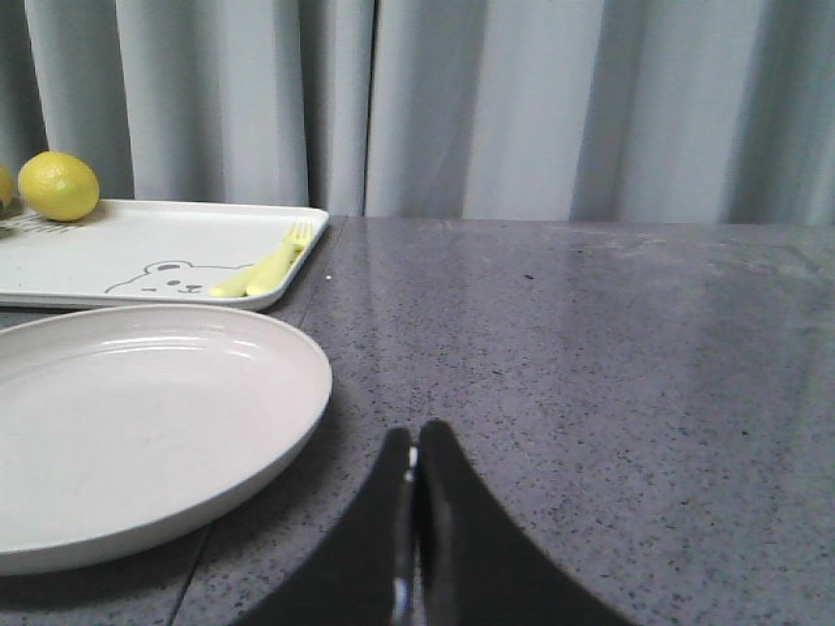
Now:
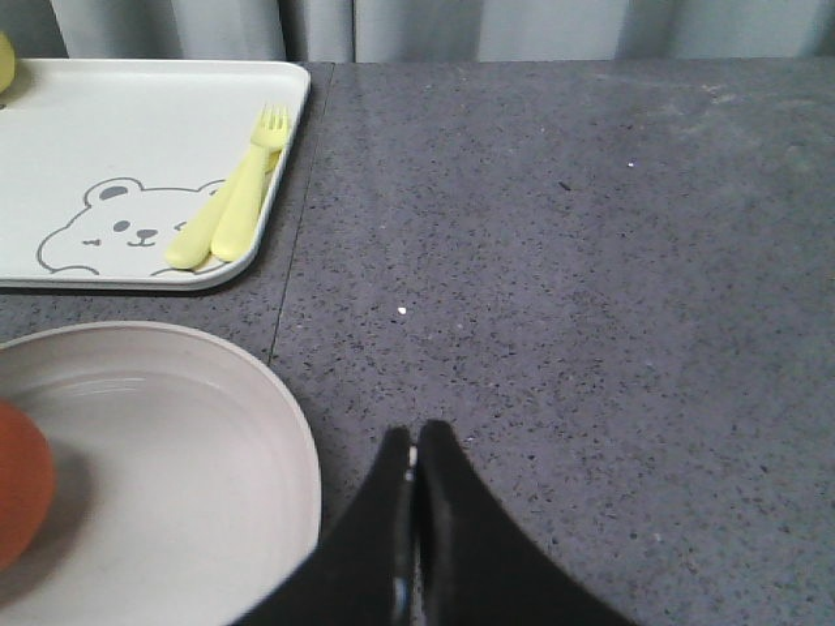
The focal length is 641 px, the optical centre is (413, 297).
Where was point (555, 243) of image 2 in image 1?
[520, 302]
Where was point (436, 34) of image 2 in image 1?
[428, 199]
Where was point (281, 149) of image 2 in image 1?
[303, 249]
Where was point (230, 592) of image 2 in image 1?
[252, 458]
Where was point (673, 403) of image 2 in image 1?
[614, 380]
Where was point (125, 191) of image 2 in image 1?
[178, 267]
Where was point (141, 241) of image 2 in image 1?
[189, 290]
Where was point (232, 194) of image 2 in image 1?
[265, 265]
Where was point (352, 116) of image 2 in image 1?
[360, 240]
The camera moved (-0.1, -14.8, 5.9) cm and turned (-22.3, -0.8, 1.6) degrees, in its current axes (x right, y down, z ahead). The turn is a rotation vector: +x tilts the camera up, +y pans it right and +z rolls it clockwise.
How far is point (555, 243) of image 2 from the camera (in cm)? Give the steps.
Match in image 1: (520, 302)
Lens distortion: small
Corrected for the turn = (520, 302) rotated by (22.3, 0.8, -1.6) degrees = (535, 36)
Parallax in y = 36 - 243 = -207 px
Pixels from centre = 36 - 297 = -261 px
Depth = (focal length · move down - pixels from centre · move ahead) / parallax = (641 · (-14.8) - (-261) · 5.9) / (-207) = (-9486.8 - (-1539.9)) / (-207) = -7946.9 / (-207) = 38.4 cm
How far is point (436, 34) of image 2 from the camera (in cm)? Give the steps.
Match in image 1: (428, 199)
Lens distortion: small
Corrected for the turn = (428, 199) rotated by (22.3, 0.8, -1.6) degrees = (433, -89)
Parallax in y = -89 - 34 = -123 px
Pixels from centre = -89 - 297 = -386 px
Depth = (focal length · move down - pixels from centre · move ahead) / parallax = (641 · (-14.8) - (-386) · 5.9) / (-123) = (-9486.8 - (-2277.4)) / (-123) = -7209.4 / (-123) = 58.6 cm
